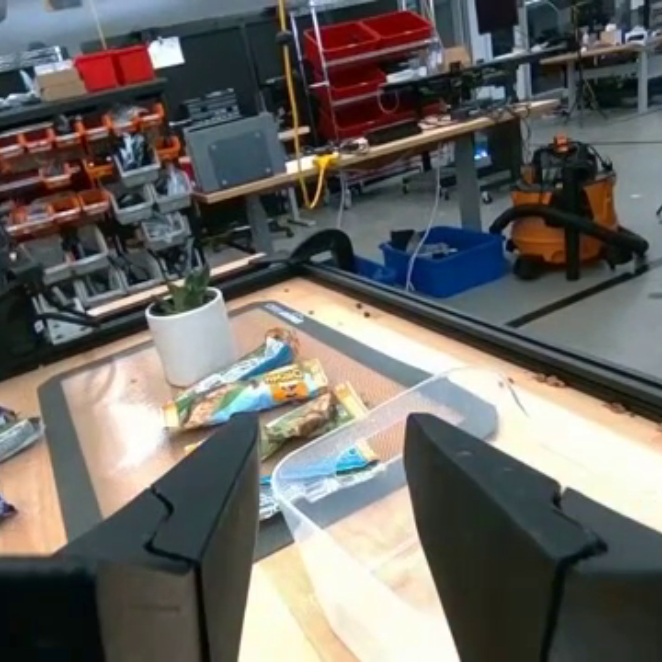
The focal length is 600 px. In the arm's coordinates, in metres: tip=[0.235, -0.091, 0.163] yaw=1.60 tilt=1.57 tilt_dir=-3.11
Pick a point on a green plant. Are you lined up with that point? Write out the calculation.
Green plant: pixel (192, 335)
Spot straight below the gripper: below the image
Offset right in the image ≈ -0.117 m
Offset up in the image ≈ 0.416 m
Image right, in the arm's axes = (cos(yaw), sin(yaw)) = (cos(1.60), sin(1.60)) = (-0.029, 1.000)
Image up, in the arm's axes = (-sin(yaw), cos(yaw)) = (-1.000, -0.029)
Move = offset right × image right + offset up × image up = -0.117 × (-0.029, 1.000) + 0.416 × (-1.000, -0.029) = (-0.413, -0.129) m
Target = tip + move = (0.235, -0.091) + (-0.413, -0.129) = (-0.178, -0.220) m
Distance to move = √((-0.413)² + (-0.129)²) = 0.433 m
Lined up (within 0.02 m)? 0.433 ≥ 0.02, so no
